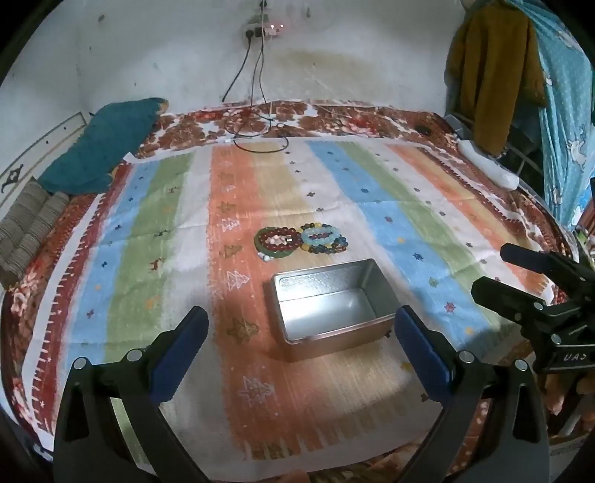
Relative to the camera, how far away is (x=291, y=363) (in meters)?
0.254

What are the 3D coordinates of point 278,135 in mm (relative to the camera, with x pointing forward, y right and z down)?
(782, -86, -408)

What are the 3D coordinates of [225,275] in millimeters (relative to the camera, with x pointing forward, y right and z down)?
(339, -118, 47)

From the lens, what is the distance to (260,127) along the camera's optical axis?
2.668 ft

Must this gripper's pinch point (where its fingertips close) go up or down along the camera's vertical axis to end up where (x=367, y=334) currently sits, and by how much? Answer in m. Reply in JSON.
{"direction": "down", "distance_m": 0.073}

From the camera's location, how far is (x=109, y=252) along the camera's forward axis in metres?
0.347

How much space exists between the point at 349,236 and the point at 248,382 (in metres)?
0.311

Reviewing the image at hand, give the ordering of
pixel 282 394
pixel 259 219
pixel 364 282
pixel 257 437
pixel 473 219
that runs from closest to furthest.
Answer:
pixel 257 437, pixel 282 394, pixel 364 282, pixel 259 219, pixel 473 219

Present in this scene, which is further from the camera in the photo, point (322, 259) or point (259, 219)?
point (259, 219)

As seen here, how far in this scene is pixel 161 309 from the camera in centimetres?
28.2

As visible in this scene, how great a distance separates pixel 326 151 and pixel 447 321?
0.614 m

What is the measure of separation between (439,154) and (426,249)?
0.749 metres

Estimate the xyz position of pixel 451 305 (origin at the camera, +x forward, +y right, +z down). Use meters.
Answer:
(0.323, 0.258, 0.104)

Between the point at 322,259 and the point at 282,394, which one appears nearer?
the point at 282,394

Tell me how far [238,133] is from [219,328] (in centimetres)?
72.8

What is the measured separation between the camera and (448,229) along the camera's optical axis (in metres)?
0.477

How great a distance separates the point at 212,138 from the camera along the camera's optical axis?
0.734 meters

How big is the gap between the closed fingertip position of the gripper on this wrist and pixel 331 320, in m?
0.189

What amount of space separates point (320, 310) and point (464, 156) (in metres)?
1.159

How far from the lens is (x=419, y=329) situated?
0.085 metres

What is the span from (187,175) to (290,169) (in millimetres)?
286

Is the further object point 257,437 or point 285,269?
point 285,269

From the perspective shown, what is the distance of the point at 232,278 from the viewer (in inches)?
13.22

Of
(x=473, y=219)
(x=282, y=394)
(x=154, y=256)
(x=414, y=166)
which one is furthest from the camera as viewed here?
(x=414, y=166)

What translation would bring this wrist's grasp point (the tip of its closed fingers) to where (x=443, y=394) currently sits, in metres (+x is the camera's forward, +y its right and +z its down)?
(-0.075, 0.049, 0.017)

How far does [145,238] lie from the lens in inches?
14.95

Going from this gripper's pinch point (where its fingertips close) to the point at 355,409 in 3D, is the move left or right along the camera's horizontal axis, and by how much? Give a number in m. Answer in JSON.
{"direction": "right", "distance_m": 0.063}
